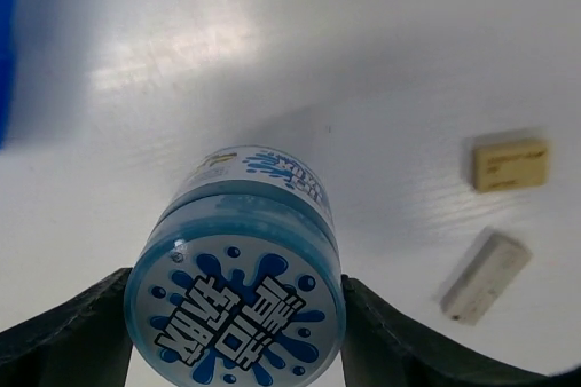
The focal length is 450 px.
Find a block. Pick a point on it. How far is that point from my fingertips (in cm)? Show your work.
Where the fingertips would meet: pixel (237, 283), depth ≈ 14.9 cm
Block: pixel (503, 257), depth ≈ 24.0 cm
Forward = object depth - fingertip depth = 24.0 - 14.9 = 9.1 cm
Right of the fingertips ≈ 13.9 cm
Down from the fingertips ≈ -0.4 cm
Straight-line distance = sqrt(forward^2 + right^2 + down^2) = sqrt(9.1^2 + 13.9^2 + (-0.4)^2) = 16.6 cm
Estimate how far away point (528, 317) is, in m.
0.266
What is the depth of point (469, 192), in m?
0.235
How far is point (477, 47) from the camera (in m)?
0.206
